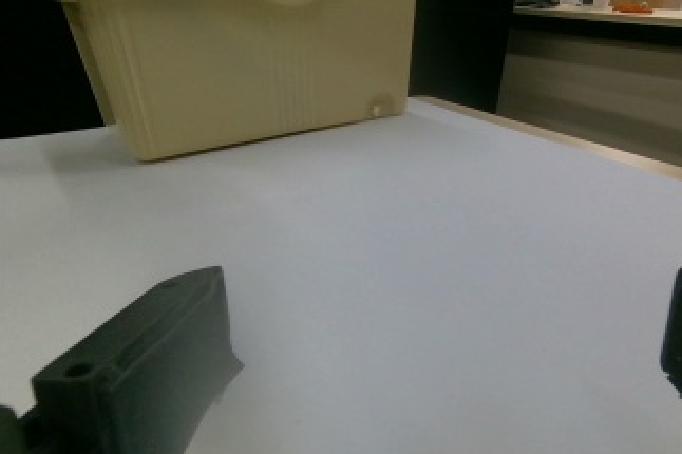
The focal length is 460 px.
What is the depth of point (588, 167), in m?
0.44
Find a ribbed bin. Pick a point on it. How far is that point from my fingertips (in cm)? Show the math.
Where the fingertips would meet: at (440, 279), depth ~ 11.2 cm
Ribbed bin: at (252, 64), depth ~ 44.8 cm
Ahead = object depth - fingertip depth = 44.8 - 11.2 = 33.6 cm
Right of the fingertips ~ -15.8 cm
Down from the fingertips ~ -19.1 cm
Total distance = sqrt(ahead**2 + right**2 + down**2) = sqrt(33.6**2 + (-15.8)**2 + (-19.1)**2) = 41.8 cm
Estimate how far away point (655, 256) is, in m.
0.30
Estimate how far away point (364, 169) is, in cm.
42.6
